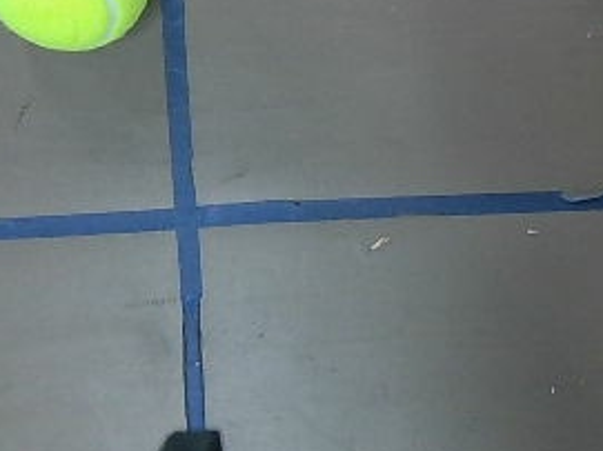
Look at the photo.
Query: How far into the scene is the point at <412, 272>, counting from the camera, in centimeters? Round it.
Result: 48
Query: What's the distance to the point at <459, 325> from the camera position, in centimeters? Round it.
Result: 48
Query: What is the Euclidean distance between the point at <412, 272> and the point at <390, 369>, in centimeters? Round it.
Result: 5
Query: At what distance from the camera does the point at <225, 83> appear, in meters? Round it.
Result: 0.48
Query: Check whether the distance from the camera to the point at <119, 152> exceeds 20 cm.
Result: yes
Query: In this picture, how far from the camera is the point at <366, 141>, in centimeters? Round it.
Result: 48
